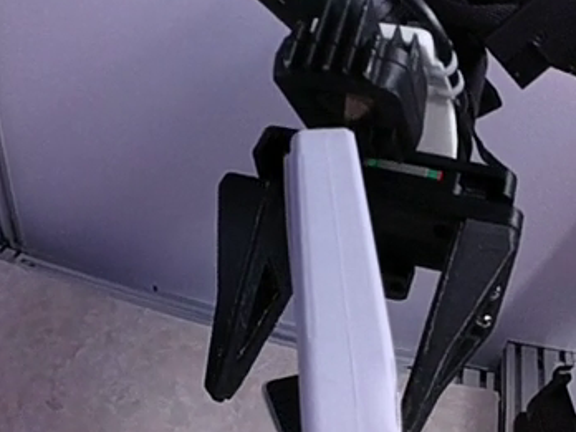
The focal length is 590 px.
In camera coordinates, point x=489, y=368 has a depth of 68.1 cm.
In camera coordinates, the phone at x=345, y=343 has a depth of 7.2 cm.
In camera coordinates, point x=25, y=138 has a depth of 74.1 cm.
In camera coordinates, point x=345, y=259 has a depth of 7.9 cm.
